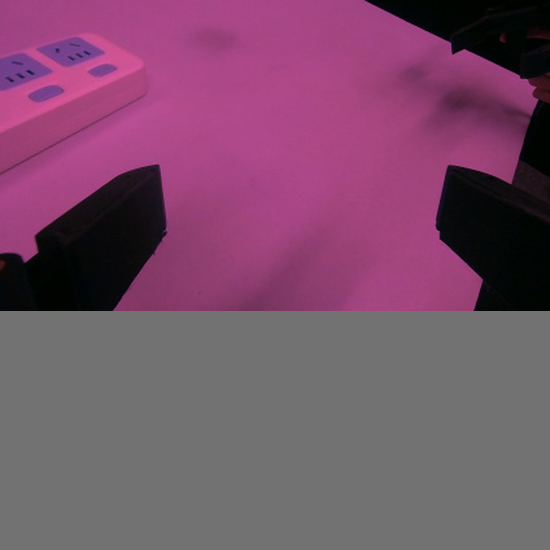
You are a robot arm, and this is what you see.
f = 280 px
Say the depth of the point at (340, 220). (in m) About 0.207 meters.
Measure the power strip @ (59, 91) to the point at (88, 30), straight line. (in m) It's about 0.146 meters.
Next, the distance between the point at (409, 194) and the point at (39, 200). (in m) ~0.269 meters
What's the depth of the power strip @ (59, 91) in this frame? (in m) The depth is 0.188 meters.
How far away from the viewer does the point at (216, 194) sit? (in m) 0.200 meters, roughly.
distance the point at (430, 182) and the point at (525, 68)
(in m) Close to 0.122 meters.
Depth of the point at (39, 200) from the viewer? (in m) It's roughly 0.169 meters from the lens.
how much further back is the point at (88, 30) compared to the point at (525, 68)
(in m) Looks like 0.058 meters.
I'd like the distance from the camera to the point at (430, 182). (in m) Maybe 0.258 meters.
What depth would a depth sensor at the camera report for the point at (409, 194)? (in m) About 0.242 meters from the camera.
